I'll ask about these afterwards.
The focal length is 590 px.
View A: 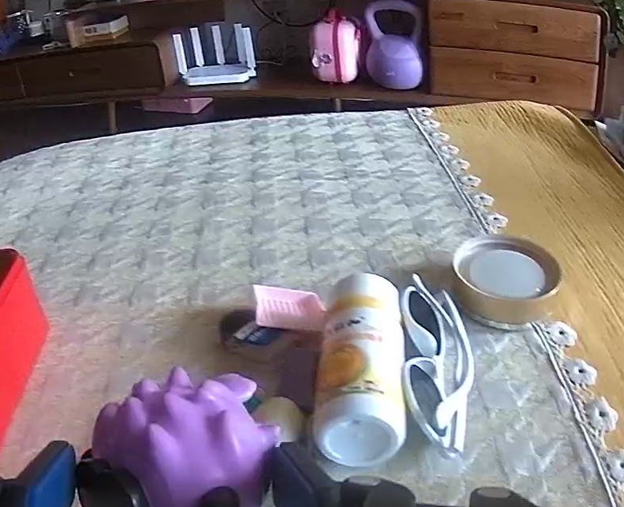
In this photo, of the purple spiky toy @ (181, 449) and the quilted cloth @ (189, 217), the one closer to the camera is the purple spiky toy.
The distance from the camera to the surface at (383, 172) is 556 millimetres.
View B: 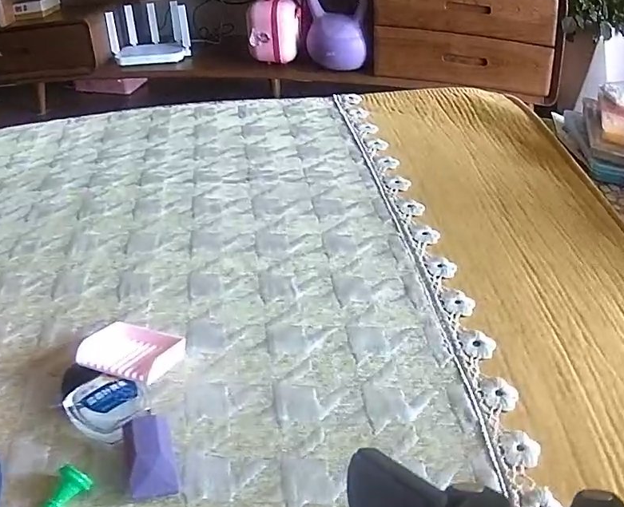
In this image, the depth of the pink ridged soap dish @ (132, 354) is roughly 286 millimetres.
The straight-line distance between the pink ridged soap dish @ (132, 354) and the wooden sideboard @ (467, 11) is 1460 millimetres.
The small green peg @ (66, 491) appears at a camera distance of 225 millimetres.
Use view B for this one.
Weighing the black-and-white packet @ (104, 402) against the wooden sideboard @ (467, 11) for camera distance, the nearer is the black-and-white packet.
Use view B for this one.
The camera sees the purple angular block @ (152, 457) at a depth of 236 millimetres.
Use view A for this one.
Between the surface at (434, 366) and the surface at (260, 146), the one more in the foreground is the surface at (434, 366).
